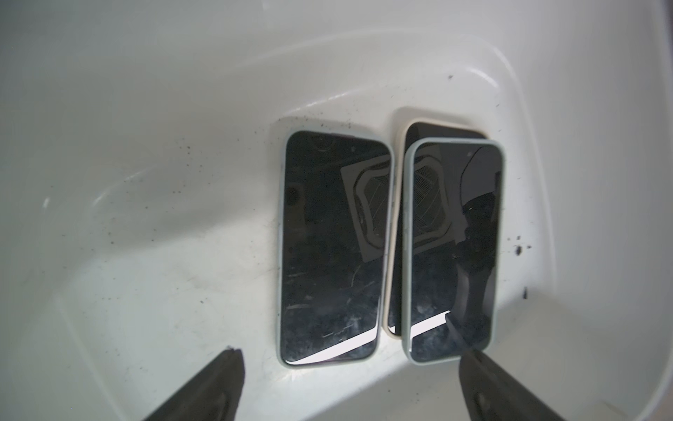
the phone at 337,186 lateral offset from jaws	left 0.3 cm
